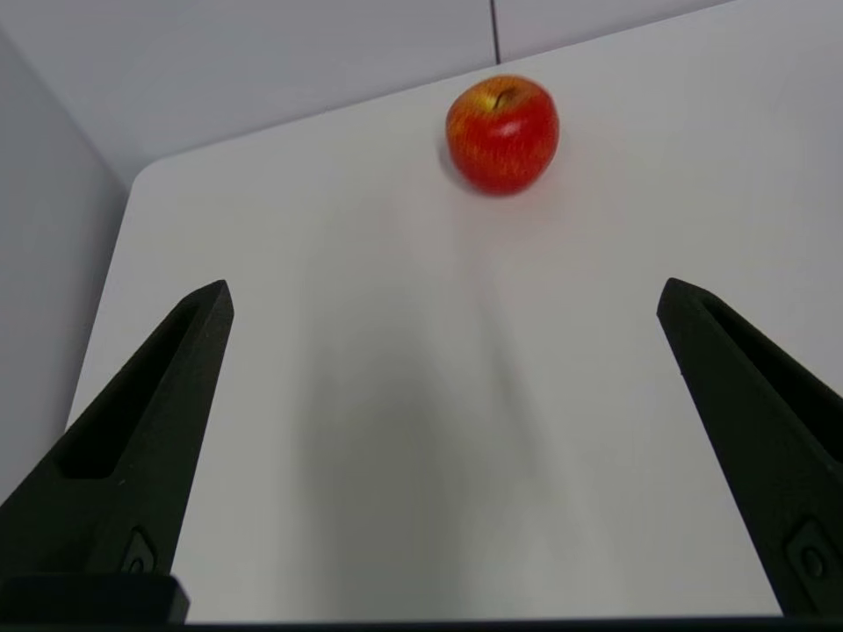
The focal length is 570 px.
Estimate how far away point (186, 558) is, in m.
0.321
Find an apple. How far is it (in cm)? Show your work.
Position in the image: (503, 132)
Opposite edges: (502, 75), (502, 196)
Span in the image = 196 - 75 = 121 px
True span ≈ 8.4 cm
Depth = focal length · true span / span in the image = 570 · 8.4 / 121 = 39.6 cm
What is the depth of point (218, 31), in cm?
48.3
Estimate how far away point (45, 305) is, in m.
0.432
